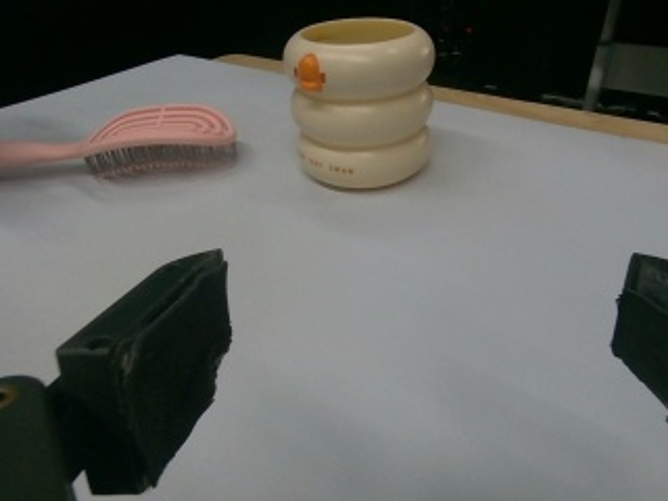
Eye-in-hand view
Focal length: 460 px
### Give an estimate of the distance between the spot at 276,462 and the brush at 157,130. (Unit: m) Just the number.
0.280

### What's the range from the camera to the spot at 585,155 (m)? Just the number.
0.342

### Estimate how far from the lens the cup at 362,99 is. (Unit: m) Just the number.
0.284

### What's the depth to the brush at 157,130 (m)? Just the number.
0.363

### Who's farther from the camera here, the spot at 46,220 or the spot at 595,387?
spot at 46,220

